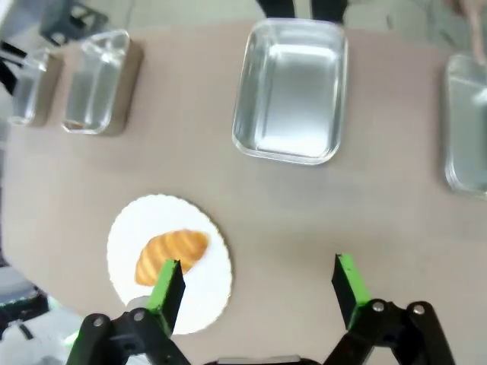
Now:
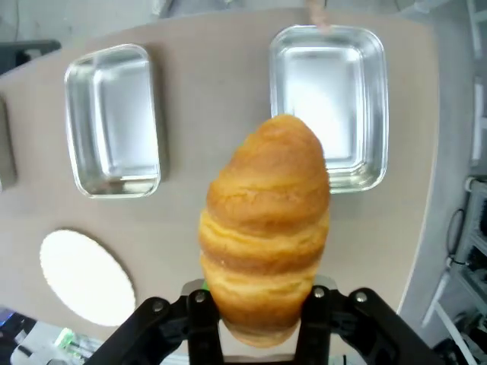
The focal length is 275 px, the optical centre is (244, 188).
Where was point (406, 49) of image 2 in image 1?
out of view
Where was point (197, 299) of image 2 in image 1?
on the gripper
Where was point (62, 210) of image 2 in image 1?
[173, 174]
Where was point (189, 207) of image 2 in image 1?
[341, 199]
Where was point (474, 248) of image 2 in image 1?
out of view
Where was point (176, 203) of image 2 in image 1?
[327, 192]
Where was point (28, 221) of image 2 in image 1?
[115, 179]
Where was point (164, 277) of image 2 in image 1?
[277, 281]
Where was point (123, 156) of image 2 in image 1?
[281, 129]
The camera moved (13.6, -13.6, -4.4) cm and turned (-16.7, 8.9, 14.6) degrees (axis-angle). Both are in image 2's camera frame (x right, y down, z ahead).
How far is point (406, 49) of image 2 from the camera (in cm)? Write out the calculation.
Same point in image 1: out of view, so can't triangulate
Depth ≈ 28.7 cm
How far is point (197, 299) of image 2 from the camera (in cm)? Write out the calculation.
Same point in image 1: it moves with the camera, so can't triangulate
Depth ≈ 10.3 cm
